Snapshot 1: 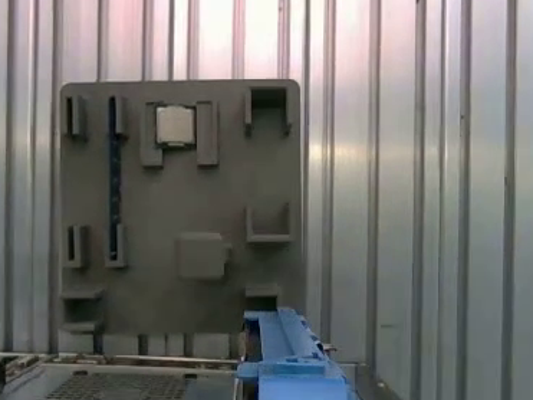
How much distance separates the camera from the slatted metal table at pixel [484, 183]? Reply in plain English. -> Approximately 50.7 cm.
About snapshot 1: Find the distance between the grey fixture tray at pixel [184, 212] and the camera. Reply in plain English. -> Around 49.2 cm.
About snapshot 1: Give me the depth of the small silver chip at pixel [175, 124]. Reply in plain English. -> 48.9 cm, roughly.
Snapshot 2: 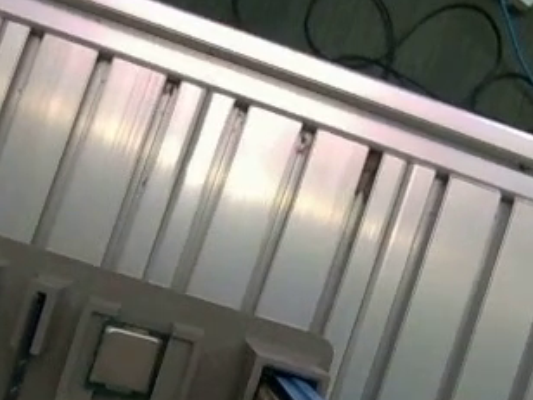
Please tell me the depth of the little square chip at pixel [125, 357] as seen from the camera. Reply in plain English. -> Its depth is about 34.9 cm.
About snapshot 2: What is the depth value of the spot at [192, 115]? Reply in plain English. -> The spot at [192, 115] sits about 38.1 cm away.
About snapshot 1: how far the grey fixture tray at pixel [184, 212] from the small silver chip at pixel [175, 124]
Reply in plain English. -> approx 7.5 cm
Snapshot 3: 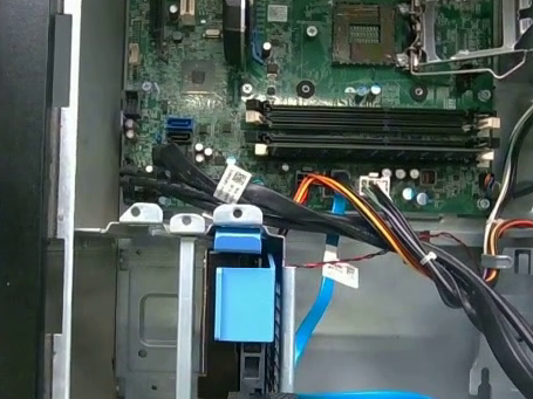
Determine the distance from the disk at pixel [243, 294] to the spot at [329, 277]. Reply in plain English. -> approx 10.3 cm
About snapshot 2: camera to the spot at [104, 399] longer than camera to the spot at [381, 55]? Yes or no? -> No.
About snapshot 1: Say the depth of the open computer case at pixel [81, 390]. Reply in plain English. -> 36.0 cm from the camera.
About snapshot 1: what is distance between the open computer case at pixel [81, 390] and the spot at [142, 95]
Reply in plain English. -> About 25.4 cm apart.
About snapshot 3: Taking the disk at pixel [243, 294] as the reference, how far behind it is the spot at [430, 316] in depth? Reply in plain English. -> Just about 16.4 cm.
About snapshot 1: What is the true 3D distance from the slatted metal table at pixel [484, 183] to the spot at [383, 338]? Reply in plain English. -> I'd say 16.3 cm.
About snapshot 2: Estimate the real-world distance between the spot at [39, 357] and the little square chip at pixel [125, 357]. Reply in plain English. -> Best guess: 4.7 cm.
